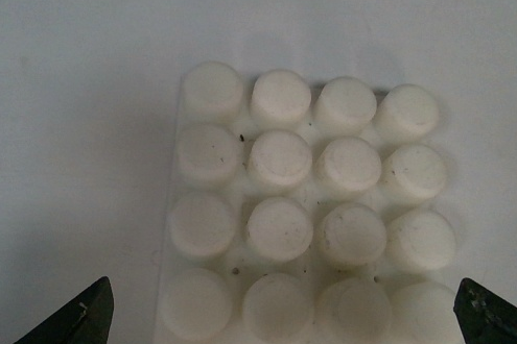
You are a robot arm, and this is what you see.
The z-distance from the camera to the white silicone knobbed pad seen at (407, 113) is 0.21 m.
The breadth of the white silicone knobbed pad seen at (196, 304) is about 0.03 m.
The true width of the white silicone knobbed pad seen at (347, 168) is 0.03 m.
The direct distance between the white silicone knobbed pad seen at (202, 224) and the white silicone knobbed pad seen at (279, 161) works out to 0.05 m.
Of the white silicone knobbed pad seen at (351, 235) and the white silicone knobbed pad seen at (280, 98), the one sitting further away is the white silicone knobbed pad seen at (280, 98).
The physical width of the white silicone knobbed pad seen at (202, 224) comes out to 0.03 m.
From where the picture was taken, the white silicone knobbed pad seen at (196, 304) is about 0.16 m away.
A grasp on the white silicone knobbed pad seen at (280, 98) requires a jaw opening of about 0.03 m.
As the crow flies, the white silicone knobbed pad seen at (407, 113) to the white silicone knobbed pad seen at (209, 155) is 0.10 m.
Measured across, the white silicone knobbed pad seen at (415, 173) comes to 0.03 m.
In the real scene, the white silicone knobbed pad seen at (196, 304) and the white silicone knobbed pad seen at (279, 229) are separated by 0.05 m, point to point.
